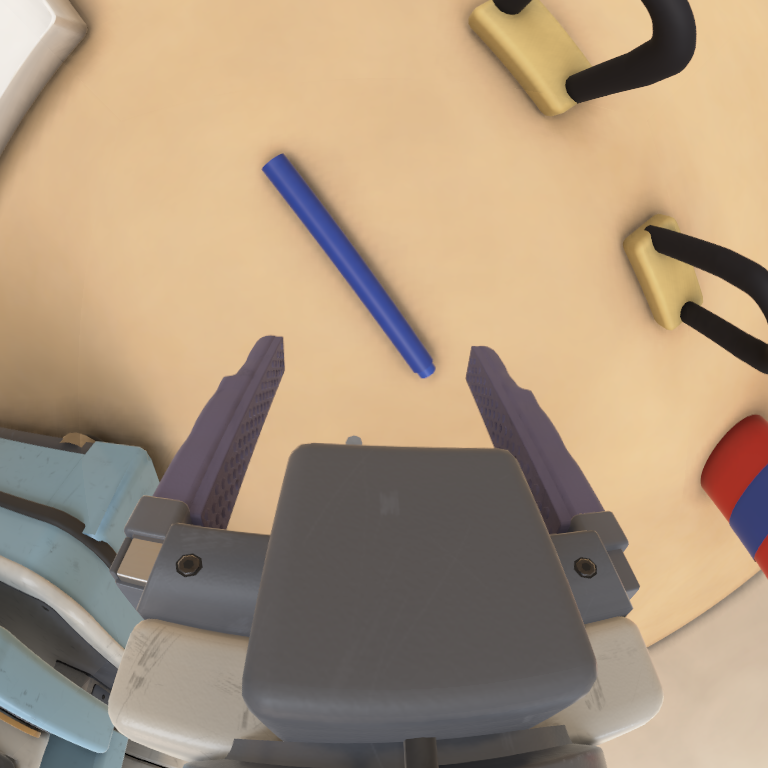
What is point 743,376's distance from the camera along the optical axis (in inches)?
13.90

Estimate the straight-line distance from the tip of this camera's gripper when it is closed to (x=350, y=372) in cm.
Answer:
17.0

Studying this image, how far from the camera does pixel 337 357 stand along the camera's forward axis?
32.9 centimetres

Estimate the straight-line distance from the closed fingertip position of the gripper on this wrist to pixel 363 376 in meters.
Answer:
0.171

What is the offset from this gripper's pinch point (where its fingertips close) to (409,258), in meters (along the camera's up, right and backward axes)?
(0.085, 0.023, -0.121)

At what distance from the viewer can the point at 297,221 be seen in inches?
10.70

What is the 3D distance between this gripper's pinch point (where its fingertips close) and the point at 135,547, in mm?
124

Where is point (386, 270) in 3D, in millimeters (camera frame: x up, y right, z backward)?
(88, 2, -293)

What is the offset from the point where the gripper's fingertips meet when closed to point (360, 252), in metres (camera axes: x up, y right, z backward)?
(0.089, -0.015, -0.118)

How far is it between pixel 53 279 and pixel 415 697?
0.430 m

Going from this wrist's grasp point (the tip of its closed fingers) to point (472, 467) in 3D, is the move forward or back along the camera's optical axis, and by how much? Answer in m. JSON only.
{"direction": "back", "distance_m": 0.120}

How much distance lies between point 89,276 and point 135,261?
5.8 centimetres

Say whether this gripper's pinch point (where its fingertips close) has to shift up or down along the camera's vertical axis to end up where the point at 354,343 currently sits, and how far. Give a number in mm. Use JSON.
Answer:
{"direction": "up", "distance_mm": 22}

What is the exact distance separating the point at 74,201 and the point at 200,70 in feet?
0.526

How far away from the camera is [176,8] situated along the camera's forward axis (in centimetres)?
17.1

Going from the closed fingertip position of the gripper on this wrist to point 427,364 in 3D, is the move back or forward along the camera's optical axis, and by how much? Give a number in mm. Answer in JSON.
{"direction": "forward", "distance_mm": 145}

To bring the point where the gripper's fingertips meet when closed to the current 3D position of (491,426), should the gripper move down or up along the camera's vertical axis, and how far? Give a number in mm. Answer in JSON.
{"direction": "down", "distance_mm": 27}

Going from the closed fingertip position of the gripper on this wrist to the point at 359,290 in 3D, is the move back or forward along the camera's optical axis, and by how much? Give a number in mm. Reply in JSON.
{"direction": "forward", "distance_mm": 114}

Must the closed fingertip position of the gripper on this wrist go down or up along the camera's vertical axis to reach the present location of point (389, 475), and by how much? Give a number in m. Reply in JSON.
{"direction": "down", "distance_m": 0.022}

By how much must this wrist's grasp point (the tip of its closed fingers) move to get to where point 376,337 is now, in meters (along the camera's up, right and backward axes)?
(0.027, -0.003, -0.153)
